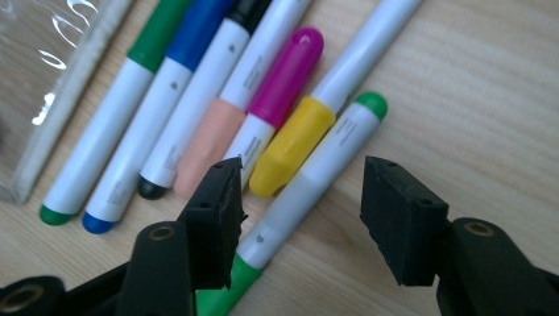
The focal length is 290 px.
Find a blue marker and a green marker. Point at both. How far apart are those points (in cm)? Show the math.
Blue marker: pixel (115, 188), depth ≈ 13.2 cm
Green marker: pixel (74, 182), depth ≈ 13.6 cm
Offset across the image ≈ 2.2 cm
Depth offset = 13.6 - 13.2 = 0.4 cm
Distance = √(offset across the image² + depth offset²) = √(2.2² + 0.4²) = 2.2 cm
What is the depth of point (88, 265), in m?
0.144
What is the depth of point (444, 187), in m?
0.124
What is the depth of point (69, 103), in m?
0.149
